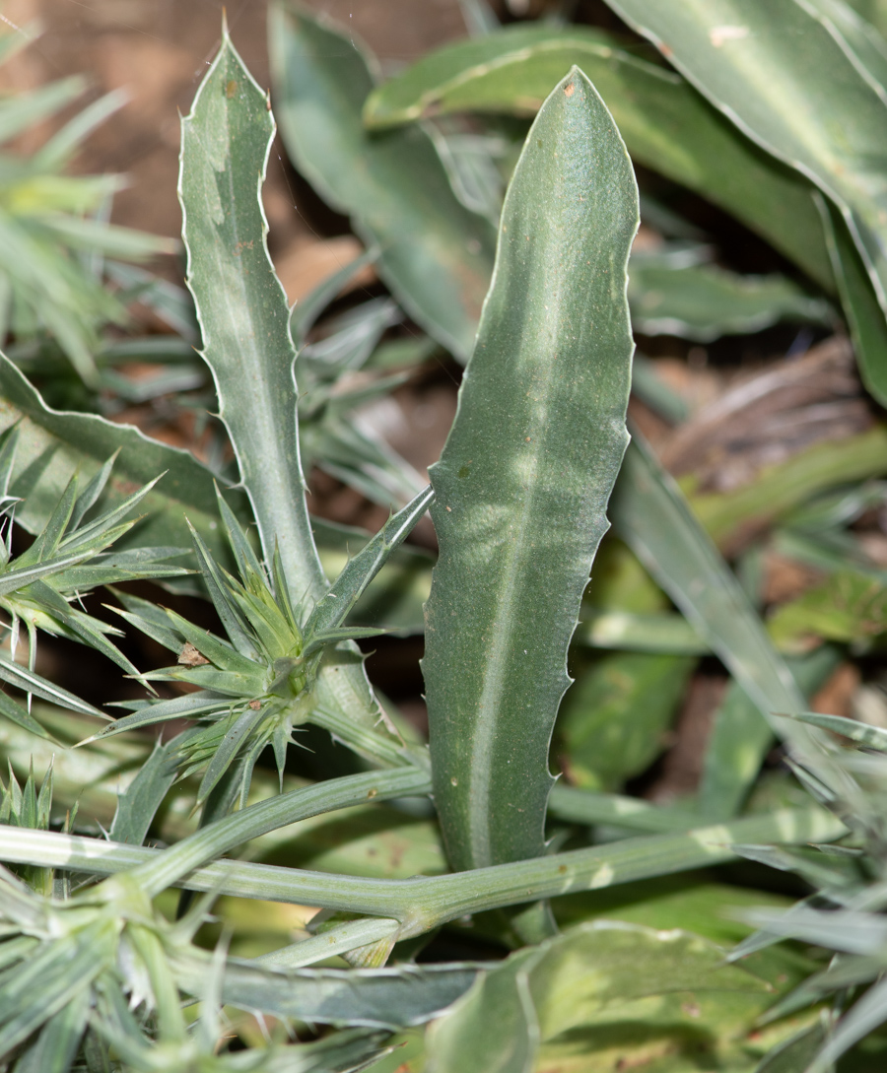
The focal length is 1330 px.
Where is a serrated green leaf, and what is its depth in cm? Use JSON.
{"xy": [530, 477], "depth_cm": 14.2}
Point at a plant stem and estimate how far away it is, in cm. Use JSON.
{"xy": [276, 819], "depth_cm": 13.6}
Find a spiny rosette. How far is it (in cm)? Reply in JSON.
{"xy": [250, 655], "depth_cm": 14.0}
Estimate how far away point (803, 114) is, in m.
0.183
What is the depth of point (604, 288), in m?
0.137
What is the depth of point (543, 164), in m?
0.137
